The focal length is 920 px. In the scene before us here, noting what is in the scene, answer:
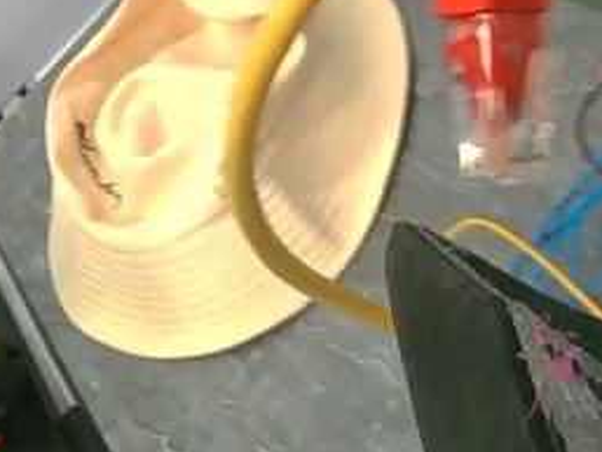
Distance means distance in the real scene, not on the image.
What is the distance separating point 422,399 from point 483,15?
60mm

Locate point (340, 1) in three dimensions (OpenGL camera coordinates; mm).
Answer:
(22, 128, -518)

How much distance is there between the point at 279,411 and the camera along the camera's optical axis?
0.431m

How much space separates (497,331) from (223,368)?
357 millimetres

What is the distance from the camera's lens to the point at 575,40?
44.6 cm

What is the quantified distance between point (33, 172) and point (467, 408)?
1.809ft

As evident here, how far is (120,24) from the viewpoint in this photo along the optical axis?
535 mm

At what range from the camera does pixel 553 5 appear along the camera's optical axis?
0.462 m

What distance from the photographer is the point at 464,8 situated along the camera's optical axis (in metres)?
0.108

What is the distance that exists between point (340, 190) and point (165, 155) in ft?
0.289

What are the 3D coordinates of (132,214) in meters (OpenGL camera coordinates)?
(-0.088, 0.006, -0.471)

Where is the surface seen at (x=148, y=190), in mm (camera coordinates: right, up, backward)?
(-77, 18, -457)

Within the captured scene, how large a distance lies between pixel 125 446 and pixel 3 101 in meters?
0.408

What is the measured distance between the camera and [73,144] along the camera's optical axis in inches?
21.22

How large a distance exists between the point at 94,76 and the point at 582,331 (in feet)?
1.566

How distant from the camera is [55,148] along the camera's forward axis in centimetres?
52.9

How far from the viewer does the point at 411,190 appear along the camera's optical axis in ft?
1.485

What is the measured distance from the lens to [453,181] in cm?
44.3
